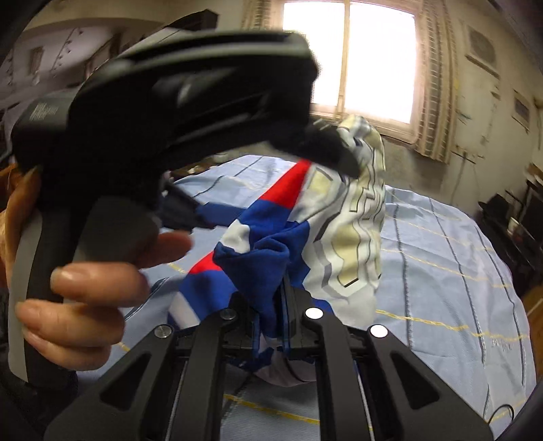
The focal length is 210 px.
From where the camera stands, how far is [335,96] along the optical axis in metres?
1.168

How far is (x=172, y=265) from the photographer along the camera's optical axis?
272mm

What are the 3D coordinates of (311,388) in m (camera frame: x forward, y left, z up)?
(0.141, -0.038, -0.150)

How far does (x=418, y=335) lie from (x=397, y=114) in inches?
56.52

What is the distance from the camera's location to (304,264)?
12.7 cm

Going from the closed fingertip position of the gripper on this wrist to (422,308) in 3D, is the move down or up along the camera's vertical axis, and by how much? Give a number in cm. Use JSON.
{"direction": "down", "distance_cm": 7.9}

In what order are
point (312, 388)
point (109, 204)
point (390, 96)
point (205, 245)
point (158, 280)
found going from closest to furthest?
1. point (109, 204)
2. point (312, 388)
3. point (158, 280)
4. point (205, 245)
5. point (390, 96)

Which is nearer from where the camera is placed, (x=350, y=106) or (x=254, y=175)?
(x=254, y=175)

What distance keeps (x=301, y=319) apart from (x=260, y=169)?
615mm

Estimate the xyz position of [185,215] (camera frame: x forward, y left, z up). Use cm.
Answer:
(14.5, 6.1, 0.5)

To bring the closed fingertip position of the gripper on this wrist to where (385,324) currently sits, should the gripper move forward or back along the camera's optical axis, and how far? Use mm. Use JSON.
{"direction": "forward", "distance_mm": 64}

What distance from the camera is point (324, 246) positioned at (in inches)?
5.19

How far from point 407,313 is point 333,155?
240mm

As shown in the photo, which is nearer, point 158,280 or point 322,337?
point 322,337

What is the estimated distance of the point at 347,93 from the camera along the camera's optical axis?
1.148 metres

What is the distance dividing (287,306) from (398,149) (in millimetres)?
1441

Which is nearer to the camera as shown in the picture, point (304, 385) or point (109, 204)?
point (109, 204)

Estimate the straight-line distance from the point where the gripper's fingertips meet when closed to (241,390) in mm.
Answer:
113

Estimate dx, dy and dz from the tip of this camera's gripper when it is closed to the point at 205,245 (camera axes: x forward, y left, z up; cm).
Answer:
(19.0, 10.3, 0.0)

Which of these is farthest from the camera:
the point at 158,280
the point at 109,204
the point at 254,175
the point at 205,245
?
the point at 254,175

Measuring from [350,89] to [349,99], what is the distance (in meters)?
0.080

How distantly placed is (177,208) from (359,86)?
148.2 cm

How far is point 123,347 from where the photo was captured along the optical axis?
148mm

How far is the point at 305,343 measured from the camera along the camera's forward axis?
6.8cm

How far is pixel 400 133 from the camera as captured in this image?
3.513ft

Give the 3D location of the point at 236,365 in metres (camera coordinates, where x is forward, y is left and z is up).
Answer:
(0.157, 0.030, -0.131)

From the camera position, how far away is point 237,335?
0.072 metres
